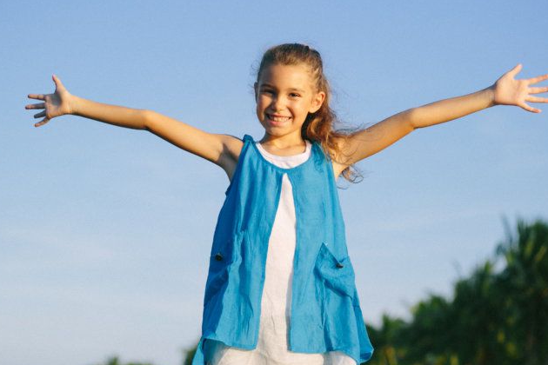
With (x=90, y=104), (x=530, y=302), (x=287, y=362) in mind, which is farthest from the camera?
(x=530, y=302)

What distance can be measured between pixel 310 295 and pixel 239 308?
0.69 ft

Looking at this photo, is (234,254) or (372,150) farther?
(372,150)

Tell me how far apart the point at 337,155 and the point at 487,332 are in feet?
157

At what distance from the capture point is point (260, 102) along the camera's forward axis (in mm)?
2747

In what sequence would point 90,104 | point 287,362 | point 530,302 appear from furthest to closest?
point 530,302 → point 90,104 → point 287,362

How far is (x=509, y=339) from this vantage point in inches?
1810

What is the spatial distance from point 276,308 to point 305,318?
3.5 inches

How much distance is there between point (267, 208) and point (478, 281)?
49463 millimetres

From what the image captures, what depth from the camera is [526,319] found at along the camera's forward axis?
136ft

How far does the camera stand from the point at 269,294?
2.46m

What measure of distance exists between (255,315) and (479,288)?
161 ft

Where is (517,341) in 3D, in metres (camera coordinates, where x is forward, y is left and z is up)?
(43.82, -12.38, -8.06)

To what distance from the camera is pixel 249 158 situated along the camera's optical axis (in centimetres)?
267

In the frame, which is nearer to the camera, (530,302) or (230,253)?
(230,253)

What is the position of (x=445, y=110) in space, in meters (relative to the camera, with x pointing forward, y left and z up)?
(2.87, -0.57, 0.24)

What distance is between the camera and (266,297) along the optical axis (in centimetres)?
245

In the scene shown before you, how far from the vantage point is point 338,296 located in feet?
8.22

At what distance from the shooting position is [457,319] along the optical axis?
51.3 meters

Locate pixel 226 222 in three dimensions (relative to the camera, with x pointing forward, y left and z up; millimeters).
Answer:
(2558, 140, -117)

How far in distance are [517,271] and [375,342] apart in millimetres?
26693

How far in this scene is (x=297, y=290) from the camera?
2446 mm
